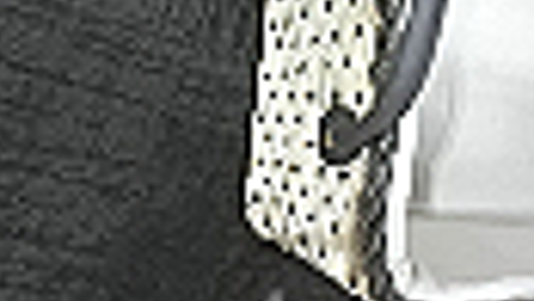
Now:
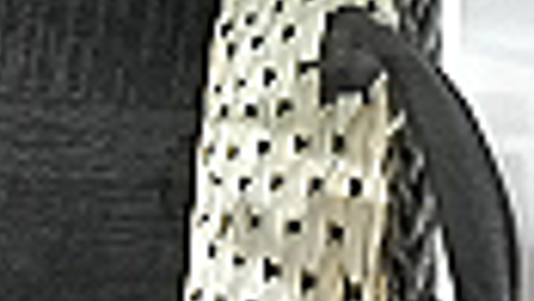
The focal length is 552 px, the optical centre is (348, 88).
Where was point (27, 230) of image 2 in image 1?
[175, 171]
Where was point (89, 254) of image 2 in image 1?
[223, 208]
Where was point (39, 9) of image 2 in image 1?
out of view
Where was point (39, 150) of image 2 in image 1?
[199, 97]
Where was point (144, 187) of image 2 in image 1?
hidden
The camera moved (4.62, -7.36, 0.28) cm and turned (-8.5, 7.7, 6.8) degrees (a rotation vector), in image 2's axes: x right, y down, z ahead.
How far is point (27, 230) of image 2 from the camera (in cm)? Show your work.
Same point in image 1: (175, 171)
Lens distortion: small
With the camera's turn undone = (175, 171) rotated by (8.5, -7.7, -6.8) degrees = (99, 116)
Disparity in y = 116 - 230 = -114 px
Pixels from centre = 116 - 88 = 28 px
Depth = (focal length × move down - pixels from centre × move ahead) / disparity = (552 × (-7.36) - 28 × 0.28) / (-114) = (-4062.72 - 7.84) / (-114) = -4070.56 / (-114) = 35.7 cm
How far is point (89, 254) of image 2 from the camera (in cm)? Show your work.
Same point in image 1: (223, 208)
Lens distortion: small
With the camera's turn undone = (223, 208) rotated by (8.5, -7.7, -6.8) degrees = (157, 146)
Disparity in y = 146 - 254 = -108 px
Pixels from centre = 146 - 88 = 58 px
Depth = (focal length × move down - pixels from centre × move ahead) / disparity = (552 × (-7.36) - 58 × 0.28) / (-108) = (-4062.72 - 16.24) / (-108) = -4078.96 / (-108) = 37.8 cm
